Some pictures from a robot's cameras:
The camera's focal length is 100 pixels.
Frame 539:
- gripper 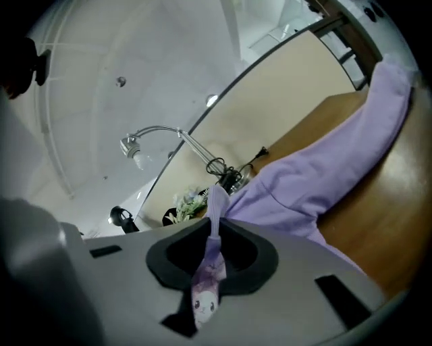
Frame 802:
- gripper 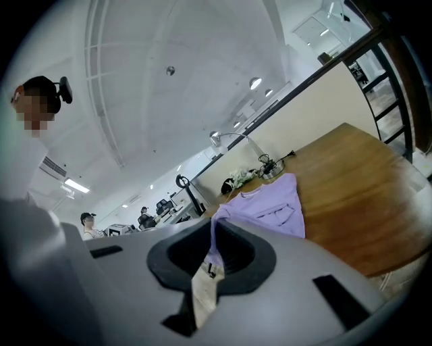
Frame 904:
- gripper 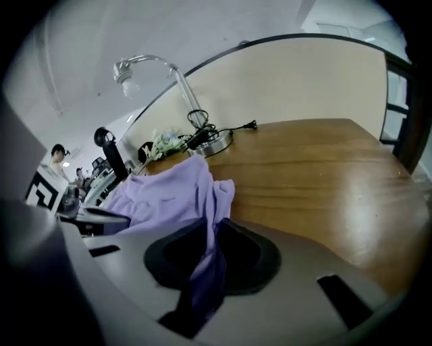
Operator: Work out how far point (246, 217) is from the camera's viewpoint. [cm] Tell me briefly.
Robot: I'd estimate 10.8 cm.
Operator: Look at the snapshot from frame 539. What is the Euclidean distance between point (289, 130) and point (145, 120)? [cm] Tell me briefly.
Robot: Straight line: 405.3 cm.
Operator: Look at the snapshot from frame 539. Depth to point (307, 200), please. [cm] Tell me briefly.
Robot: Somewhere near 10.5 cm.
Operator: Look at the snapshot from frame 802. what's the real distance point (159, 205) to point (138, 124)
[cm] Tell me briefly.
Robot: Roughly 262.0 cm.
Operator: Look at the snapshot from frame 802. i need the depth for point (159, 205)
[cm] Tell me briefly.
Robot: 245.3 cm from the camera.
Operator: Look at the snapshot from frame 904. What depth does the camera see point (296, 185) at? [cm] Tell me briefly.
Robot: Roughly 11.0 cm from the viewpoint.
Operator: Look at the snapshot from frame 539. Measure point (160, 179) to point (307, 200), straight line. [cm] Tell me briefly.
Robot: Roughly 63.4 cm in a straight line.
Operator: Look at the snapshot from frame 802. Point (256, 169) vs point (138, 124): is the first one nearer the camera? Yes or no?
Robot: yes
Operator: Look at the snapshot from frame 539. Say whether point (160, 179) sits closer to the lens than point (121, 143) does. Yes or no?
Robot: no
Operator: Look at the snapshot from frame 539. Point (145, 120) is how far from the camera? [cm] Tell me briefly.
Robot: Estimated at 292.2 cm.
